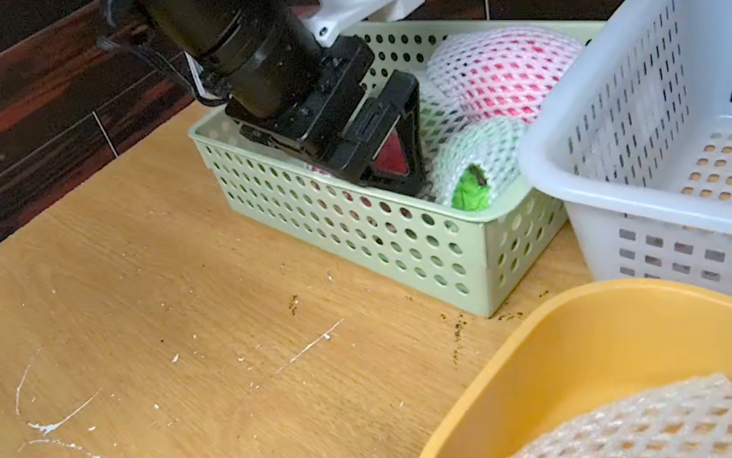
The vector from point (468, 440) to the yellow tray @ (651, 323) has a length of ten centimetres.
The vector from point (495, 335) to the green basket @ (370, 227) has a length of ten centimetres.
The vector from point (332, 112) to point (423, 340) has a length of fourteen centimetres.
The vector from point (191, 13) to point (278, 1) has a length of five centimetres.
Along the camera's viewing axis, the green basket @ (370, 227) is thirty-five centimetres out.
